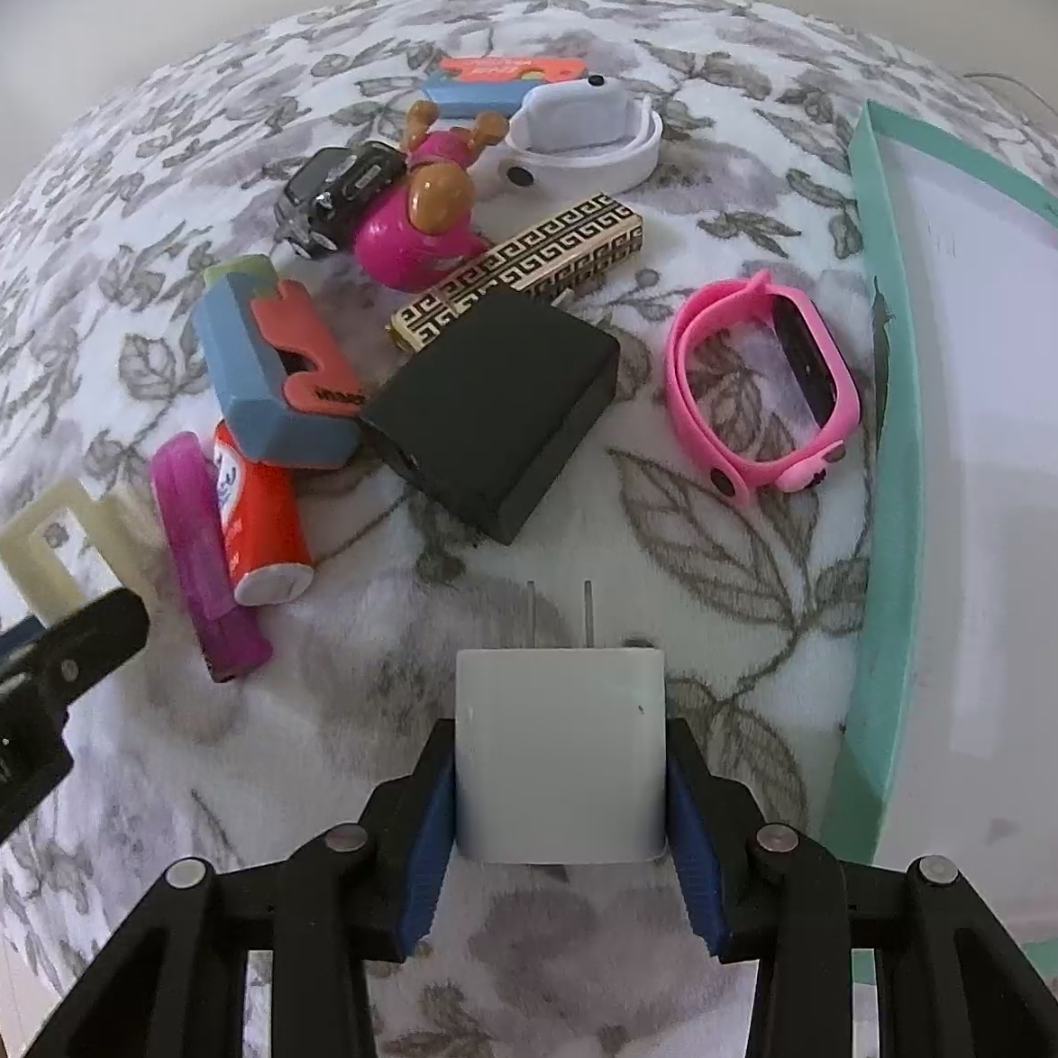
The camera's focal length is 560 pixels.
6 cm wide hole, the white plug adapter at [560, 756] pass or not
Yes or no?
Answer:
Yes
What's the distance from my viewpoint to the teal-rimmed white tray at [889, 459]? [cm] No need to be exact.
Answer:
From the lens, the teal-rimmed white tray at [889, 459] is about 12 cm away.
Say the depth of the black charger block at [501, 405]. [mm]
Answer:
The z-distance from the camera to the black charger block at [501, 405] is 114 mm.
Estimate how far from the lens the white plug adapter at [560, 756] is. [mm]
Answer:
The white plug adapter at [560, 756] sits 100 mm from the camera.
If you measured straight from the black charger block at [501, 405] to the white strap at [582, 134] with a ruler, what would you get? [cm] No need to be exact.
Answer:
The distance separating the black charger block at [501, 405] and the white strap at [582, 134] is roughly 14 cm.
